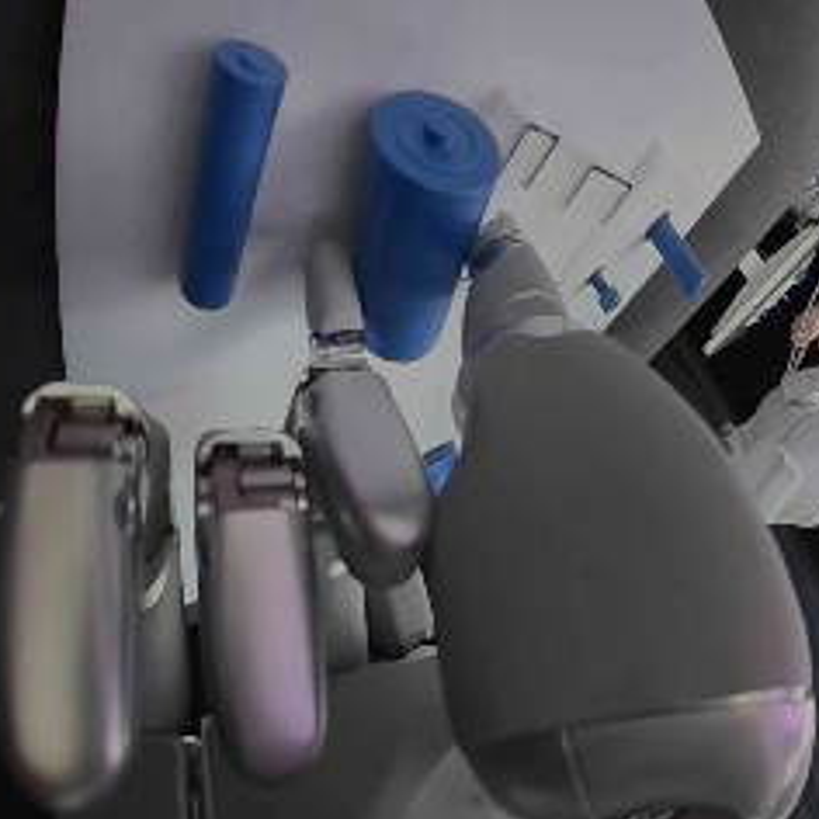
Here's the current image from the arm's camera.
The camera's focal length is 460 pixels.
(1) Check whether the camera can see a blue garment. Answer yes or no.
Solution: No
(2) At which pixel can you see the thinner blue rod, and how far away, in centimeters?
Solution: column 230, row 175, 8.2 centimetres
